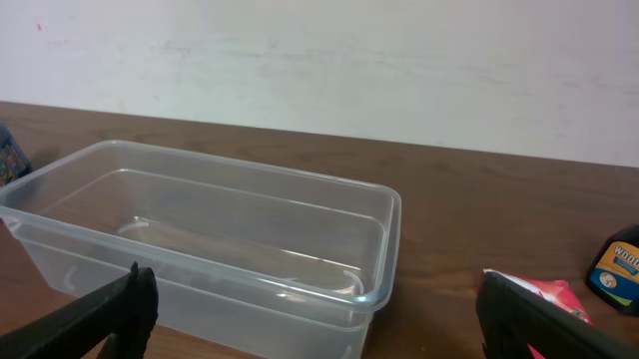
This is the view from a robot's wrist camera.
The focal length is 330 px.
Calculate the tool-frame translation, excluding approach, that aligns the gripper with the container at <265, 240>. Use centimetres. left 5.7, then down 13.5
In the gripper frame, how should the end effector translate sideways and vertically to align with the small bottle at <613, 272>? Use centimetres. right 26.9, then down 12.9
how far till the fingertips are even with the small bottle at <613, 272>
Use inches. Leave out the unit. 6.3
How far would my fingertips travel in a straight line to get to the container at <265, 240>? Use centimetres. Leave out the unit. 26.2
